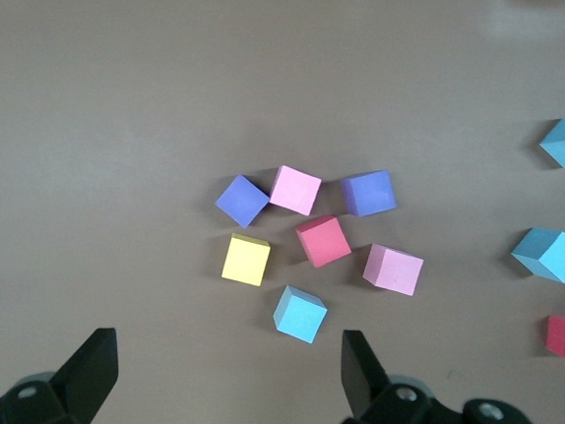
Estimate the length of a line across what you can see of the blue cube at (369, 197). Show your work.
True span ~ 6.0 cm
Edge pixels: (364, 174), (373, 212)
Span in pixels = sqrt((373 - 364)**2 + (212 - 174)**2) = 39 px
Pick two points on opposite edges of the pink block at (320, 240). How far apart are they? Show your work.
True span ~ 6.2 cm
Edge pixels: (305, 248), (341, 232)
Span in pixels = sqrt((341 - 305)**2 + (248 - 232)**2) = 39 px
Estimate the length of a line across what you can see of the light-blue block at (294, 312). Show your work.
True span ~ 7.1 cm
Edge pixels: (278, 305), (320, 324)
Span in pixels = sqrt((320 - 278)**2 + (324 - 305)**2) = 46 px
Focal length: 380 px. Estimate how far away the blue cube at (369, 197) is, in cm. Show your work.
Distance from the camera = focal length * true span / span in pixels = 380 * 6.0 / 39 = 58.5 cm
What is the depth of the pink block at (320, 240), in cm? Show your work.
Distance from the camera = focal length * true span / span in pixels = 380 * 6.2 / 39 = 60.4 cm
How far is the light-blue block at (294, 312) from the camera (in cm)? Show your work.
Distance from the camera = focal length * true span / span in pixels = 380 * 7.1 / 46 = 58.7 cm
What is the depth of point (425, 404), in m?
0.101
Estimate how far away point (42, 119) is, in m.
0.615
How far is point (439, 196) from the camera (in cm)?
64.8
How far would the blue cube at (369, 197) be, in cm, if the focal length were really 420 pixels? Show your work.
Distance from the camera = focal length * true span / span in pixels = 420 * 6.0 / 39 = 64.6 cm
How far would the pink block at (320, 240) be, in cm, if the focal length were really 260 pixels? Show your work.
Distance from the camera = focal length * true span / span in pixels = 260 * 6.2 / 39 = 41.3 cm
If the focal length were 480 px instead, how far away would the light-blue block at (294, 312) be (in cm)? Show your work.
Distance from the camera = focal length * true span / span in pixels = 480 * 7.1 / 46 = 74.1 cm
